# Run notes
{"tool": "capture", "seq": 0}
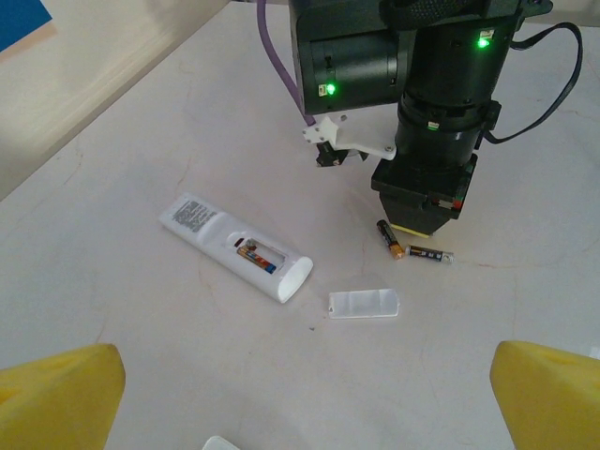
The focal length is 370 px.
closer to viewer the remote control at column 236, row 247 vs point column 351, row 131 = point column 351, row 131
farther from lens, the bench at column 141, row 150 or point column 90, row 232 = the bench at column 141, row 150
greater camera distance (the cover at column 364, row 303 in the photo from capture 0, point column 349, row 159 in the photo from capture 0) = point column 349, row 159 in the photo from capture 0
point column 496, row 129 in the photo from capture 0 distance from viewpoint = 422 millimeters
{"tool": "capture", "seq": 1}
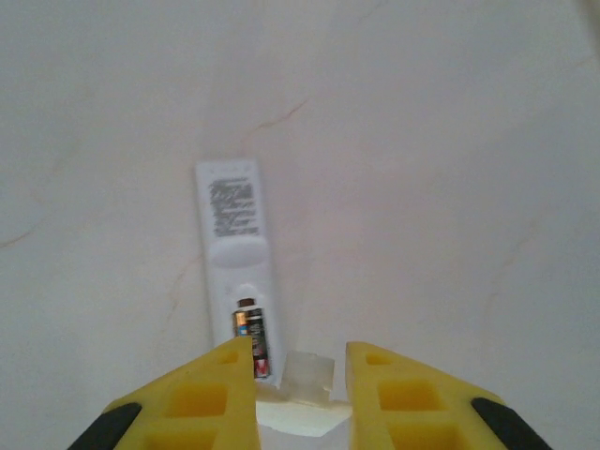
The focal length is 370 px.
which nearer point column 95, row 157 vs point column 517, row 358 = point column 95, row 157
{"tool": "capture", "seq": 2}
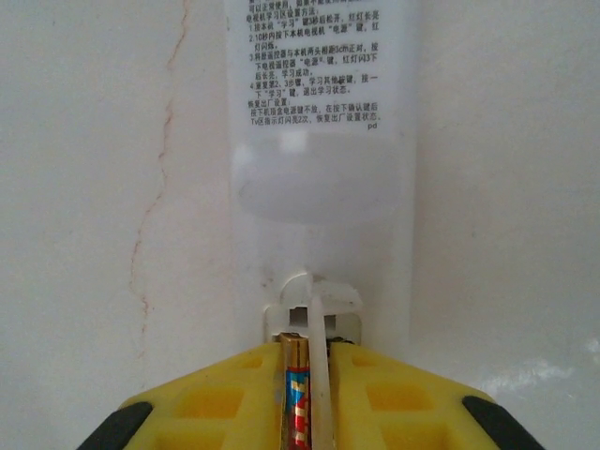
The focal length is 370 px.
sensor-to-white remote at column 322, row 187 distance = 90 millimeters
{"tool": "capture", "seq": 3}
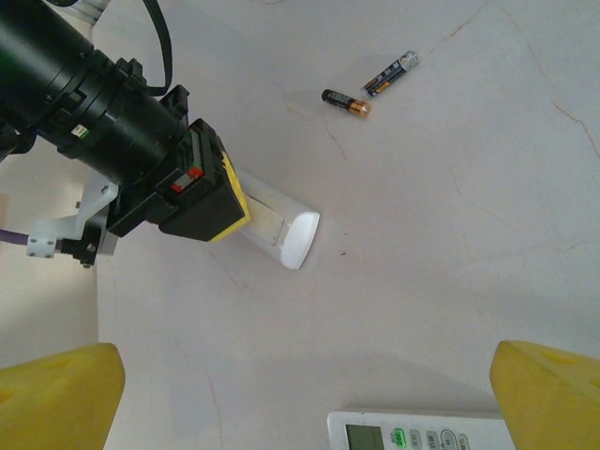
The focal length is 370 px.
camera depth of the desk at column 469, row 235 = 215 millimeters
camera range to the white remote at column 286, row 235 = 284 millimeters
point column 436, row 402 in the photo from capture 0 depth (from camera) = 272 millimeters
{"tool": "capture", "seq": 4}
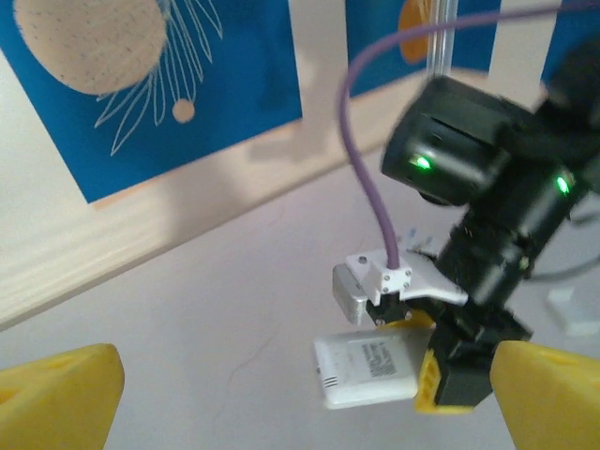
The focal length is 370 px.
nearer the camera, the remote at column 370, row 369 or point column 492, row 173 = point column 492, row 173
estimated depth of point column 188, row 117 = 606 millimeters
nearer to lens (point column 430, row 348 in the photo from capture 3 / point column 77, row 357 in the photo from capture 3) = point column 77, row 357 in the photo from capture 3
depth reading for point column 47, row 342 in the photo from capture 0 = 354 millimeters
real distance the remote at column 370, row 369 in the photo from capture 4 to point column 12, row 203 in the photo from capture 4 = 535 millimeters
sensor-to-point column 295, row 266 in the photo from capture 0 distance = 335 millimeters
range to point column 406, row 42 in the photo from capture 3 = 252 millimeters
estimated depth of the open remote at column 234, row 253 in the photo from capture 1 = 263 millimeters
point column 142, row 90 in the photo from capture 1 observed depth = 286 millimeters
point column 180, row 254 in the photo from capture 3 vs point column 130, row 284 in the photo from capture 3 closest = point column 180, row 254 in the photo from capture 3
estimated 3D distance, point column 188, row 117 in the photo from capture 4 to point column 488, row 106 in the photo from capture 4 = 503 millimeters
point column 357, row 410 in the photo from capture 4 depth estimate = 387 millimeters
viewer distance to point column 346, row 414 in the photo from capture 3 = 242 millimeters
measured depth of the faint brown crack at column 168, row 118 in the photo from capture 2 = 115 millimeters
